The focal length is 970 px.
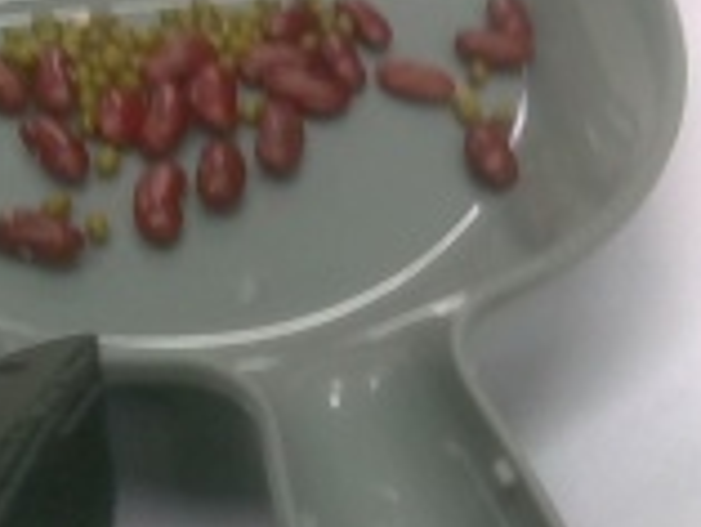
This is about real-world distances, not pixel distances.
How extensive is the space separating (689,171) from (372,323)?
0.079 m

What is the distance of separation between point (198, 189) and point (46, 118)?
3.1 centimetres

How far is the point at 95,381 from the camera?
9.2cm

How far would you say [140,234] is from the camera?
16.5 centimetres

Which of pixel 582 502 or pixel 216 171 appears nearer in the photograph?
pixel 582 502

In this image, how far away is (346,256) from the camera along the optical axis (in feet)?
0.551

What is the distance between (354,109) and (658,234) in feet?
0.203

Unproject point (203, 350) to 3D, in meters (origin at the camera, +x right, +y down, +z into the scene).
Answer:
(-0.023, 0.014, 0.151)

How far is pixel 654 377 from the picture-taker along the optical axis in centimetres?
16.0

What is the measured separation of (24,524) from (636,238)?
134mm

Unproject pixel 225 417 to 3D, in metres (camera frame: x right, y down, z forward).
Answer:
(-0.019, 0.023, 0.143)

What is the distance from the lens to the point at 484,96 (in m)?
0.195

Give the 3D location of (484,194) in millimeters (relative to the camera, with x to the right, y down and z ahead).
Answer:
(25, -13, 181)

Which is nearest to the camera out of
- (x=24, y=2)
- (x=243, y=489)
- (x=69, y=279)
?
(x=243, y=489)

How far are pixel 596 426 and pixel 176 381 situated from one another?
66 mm

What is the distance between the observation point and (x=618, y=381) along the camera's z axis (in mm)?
158

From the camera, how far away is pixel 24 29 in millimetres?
186

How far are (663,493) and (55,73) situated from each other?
0.414ft

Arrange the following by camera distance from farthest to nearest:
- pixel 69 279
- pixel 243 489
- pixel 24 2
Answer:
pixel 24 2 → pixel 69 279 → pixel 243 489

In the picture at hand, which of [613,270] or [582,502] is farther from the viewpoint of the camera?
[613,270]

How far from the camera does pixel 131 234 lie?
165mm

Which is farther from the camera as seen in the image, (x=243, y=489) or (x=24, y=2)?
(x=24, y=2)

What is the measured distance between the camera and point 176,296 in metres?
0.158
